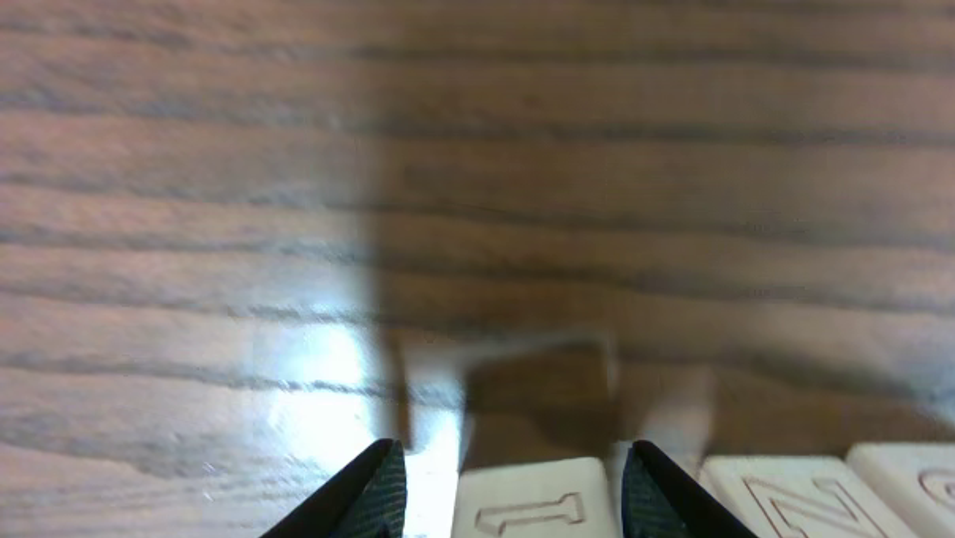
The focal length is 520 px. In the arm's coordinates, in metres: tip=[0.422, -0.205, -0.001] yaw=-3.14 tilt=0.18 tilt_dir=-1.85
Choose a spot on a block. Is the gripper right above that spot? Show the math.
Block: at (799, 499)
Where the gripper would land: (504, 467)
Gap right in the image ≈ 0.053 m
Gap up in the image ≈ -0.003 m
Image right, in the arm's axes = (cos(yaw), sin(yaw)) = (cos(-3.14), sin(-3.14)) = (-1.000, -0.002)
Image up, in the arm's axes = (-sin(yaw), cos(yaw)) = (0.002, -1.000)
Move = gap right × image right + gap up × image up = 0.053 × (-1.000, -0.002) + (-0.003) × (0.002, -1.000) = (-0.053, 0.003) m
New position = tip + move = (0.422, -0.205) + (-0.053, 0.003) = (0.369, -0.202) m
Distance to move = √((-0.053)² + 0.003²) = 0.053 m
Lined up (within 0.02 m)? 0.053 ≥ 0.02, so no
